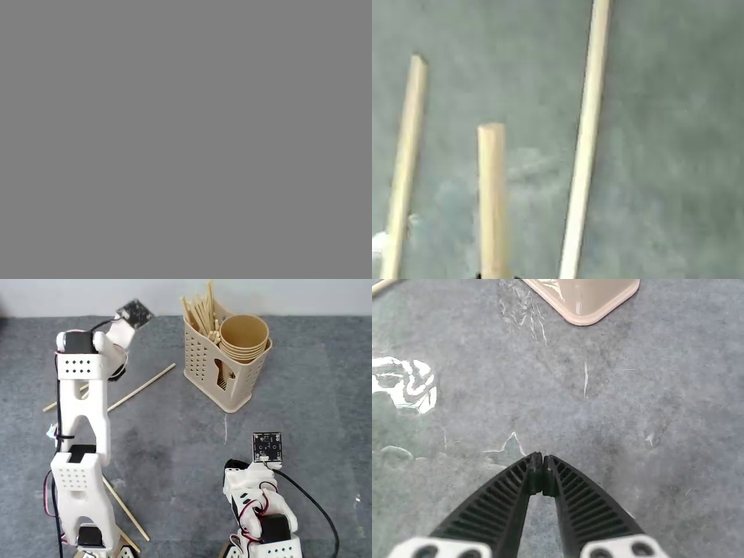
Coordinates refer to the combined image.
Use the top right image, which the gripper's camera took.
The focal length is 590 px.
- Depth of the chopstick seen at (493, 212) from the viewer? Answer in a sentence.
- It's 11.9cm away.
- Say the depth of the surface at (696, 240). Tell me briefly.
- Approximately 20.8cm.
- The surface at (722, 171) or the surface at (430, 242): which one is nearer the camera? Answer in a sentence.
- The surface at (722, 171) is closer to the camera.
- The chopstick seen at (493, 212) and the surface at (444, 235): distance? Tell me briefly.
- Roughly 13.7cm.
